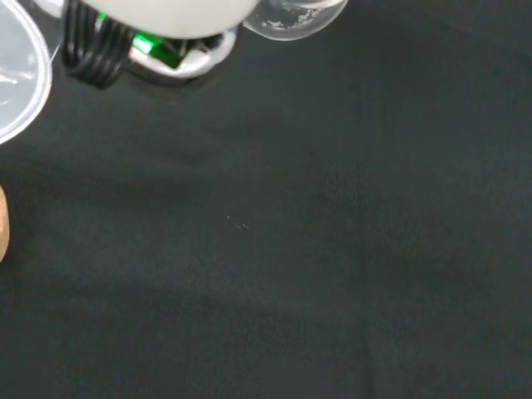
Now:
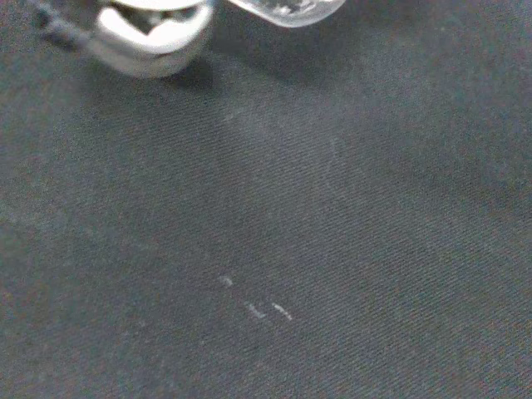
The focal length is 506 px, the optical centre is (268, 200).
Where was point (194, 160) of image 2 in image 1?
[216, 178]
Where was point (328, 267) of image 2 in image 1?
[263, 211]
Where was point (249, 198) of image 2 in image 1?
[235, 190]
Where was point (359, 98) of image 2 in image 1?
[269, 159]
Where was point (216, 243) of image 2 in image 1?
[226, 203]
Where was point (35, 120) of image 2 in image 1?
[165, 165]
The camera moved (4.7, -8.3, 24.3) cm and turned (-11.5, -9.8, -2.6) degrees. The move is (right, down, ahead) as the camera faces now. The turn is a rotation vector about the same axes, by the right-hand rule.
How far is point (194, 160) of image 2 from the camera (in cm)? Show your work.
Same point in image 1: (216, 178)
Lens distortion: small
Without the rotation = (216, 178) rotated by (11.5, 9.8, 2.6) degrees = (306, 73)
Shift in x = 306 - 194 = 112 px
Pixels from centre = 306 - 268 = 38 px
Depth = (focal length * move right - pixels from centre * move ahead) / shift = (506 * 4.7 - 38 * 24.3) / 112 = (2378.2 - 923.4) / 112 = 1454.8 / 112 = 13.0 cm
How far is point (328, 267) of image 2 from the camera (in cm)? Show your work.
Same point in image 1: (263, 211)
Lens distortion: small
Without the rotation = (263, 211) rotated by (11.5, 9.8, 2.6) degrees = (353, 109)
Shift in y = 109 - 267 = -158 px
Pixels from centre = 109 - 200 = -91 px
Depth = (focal length * move down - pixels from centre * move ahead) / shift = (506 * (-8.3) - (-91) * 24.3) / (-158) = (-4199.8 - (-2211.3)) / (-158) = -1988.5 / (-158) = 12.6 cm
